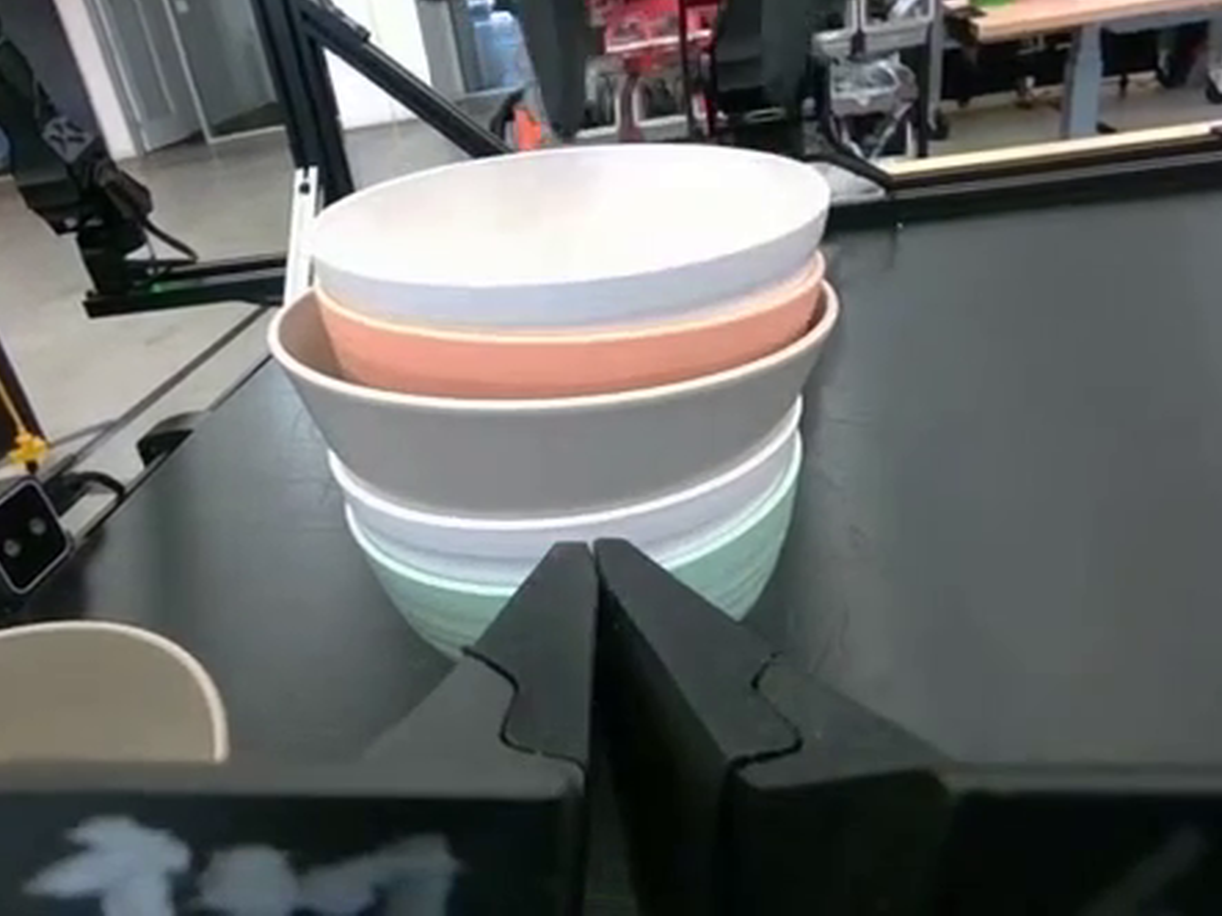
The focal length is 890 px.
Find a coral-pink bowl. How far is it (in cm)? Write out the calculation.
Position in the image: (401, 360)
Opposite edges: (336, 352), (815, 315)
Apparent size = √((815 - 336)² + (352 - 315)²) = 480 px
Actual size ≈ 12.1 cm
Depth = focal length · actual size / apparent size = 890 · 12.1 / 480 = 22.4 cm
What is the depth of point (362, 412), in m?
0.216
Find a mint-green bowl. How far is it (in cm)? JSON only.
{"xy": [726, 566], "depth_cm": 23.4}
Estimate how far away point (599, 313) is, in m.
0.198
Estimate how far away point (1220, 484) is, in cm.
33.3
